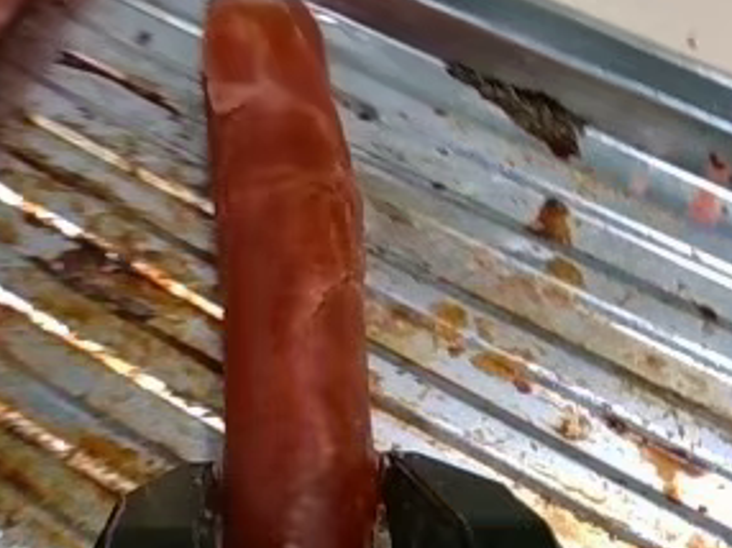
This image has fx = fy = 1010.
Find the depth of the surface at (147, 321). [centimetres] That's 12.3cm.
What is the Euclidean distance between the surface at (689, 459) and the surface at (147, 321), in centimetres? Looks like 6.7cm.
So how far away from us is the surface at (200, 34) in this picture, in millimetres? The camera is 154mm from the surface at (200, 34).
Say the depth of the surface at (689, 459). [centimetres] Somewhere near 12.1cm.
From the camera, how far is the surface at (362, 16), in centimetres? 15.9cm from the camera.
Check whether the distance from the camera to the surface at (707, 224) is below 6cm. no
